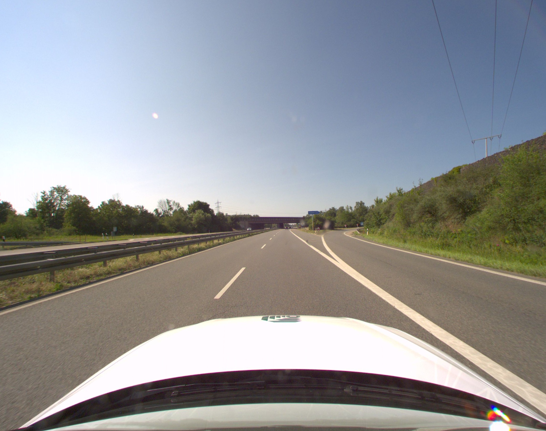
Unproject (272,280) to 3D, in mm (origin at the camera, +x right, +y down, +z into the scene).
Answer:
(0, 1856, 6756)

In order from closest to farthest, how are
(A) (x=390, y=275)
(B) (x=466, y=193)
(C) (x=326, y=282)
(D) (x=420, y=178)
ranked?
(C) (x=326, y=282) → (A) (x=390, y=275) → (B) (x=466, y=193) → (D) (x=420, y=178)

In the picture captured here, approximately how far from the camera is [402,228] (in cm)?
2632

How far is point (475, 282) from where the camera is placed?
601 cm

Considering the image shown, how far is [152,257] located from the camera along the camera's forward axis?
37.9 ft

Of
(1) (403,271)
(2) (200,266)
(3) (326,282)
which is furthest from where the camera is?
(2) (200,266)

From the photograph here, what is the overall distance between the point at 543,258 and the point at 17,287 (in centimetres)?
1733

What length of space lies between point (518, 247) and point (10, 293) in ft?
60.2

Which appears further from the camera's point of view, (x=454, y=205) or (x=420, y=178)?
(x=420, y=178)

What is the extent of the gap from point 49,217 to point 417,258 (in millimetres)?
100738

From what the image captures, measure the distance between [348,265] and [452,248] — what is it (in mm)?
9809

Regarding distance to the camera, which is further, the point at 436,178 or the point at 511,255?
the point at 436,178

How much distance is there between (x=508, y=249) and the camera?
1091 cm

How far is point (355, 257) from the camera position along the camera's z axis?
437 inches

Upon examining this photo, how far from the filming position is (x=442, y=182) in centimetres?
2196

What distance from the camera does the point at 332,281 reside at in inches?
254

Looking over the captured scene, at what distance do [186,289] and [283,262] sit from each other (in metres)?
4.87

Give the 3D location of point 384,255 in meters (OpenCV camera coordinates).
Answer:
(5.69, 2.02, 11.91)

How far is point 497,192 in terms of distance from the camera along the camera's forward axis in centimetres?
1470

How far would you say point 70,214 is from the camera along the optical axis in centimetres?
7240

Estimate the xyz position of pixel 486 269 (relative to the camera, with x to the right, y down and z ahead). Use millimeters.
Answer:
(7241, 1828, 7800)

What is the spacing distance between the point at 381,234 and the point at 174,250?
2823 centimetres
